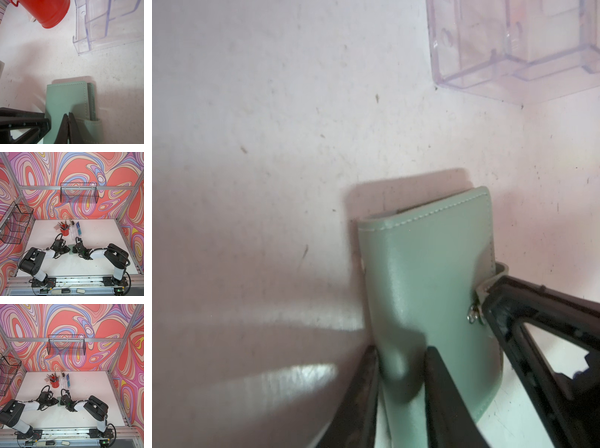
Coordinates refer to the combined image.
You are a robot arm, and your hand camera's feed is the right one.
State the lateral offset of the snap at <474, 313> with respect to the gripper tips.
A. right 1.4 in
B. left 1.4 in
A. right 1.4 in
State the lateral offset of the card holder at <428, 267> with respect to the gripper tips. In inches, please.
right 0.5 in
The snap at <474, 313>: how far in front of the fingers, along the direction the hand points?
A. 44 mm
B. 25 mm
B. 25 mm
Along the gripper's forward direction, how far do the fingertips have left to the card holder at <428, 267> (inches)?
0.7 in
